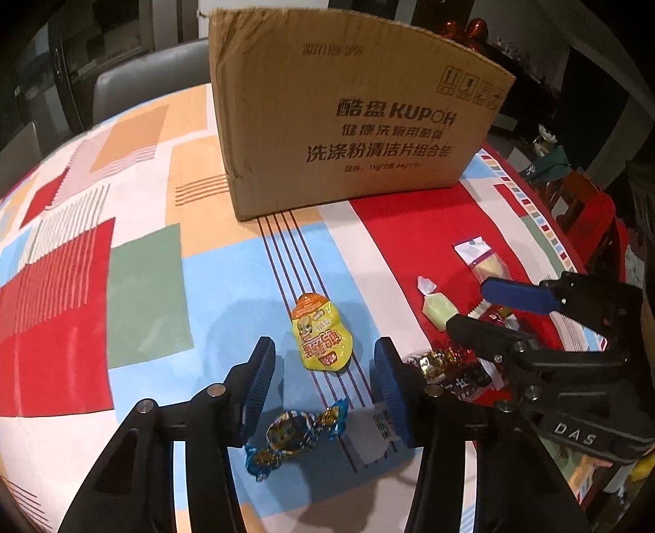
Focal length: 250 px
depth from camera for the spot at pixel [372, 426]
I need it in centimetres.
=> 11.5 centimetres
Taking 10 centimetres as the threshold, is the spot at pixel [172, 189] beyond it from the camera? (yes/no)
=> yes
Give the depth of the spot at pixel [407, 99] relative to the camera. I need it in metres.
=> 0.126 metres
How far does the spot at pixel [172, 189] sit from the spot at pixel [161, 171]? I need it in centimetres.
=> 4.3 centimetres
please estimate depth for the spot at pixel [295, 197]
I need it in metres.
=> 0.182 metres
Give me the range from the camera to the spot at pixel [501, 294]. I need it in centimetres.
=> 13.8 centimetres
